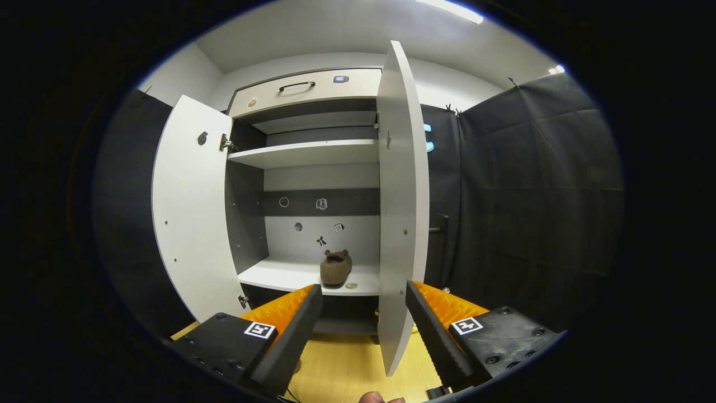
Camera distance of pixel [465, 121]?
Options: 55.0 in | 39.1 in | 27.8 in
39.1 in
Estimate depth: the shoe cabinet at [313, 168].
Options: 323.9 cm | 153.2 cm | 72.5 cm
72.5 cm
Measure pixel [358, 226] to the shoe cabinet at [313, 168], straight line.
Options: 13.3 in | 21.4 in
13.3 in
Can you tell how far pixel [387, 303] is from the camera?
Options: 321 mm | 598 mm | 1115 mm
321 mm
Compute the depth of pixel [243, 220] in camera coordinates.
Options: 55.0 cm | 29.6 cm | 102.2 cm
55.0 cm
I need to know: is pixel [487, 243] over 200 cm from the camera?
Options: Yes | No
No
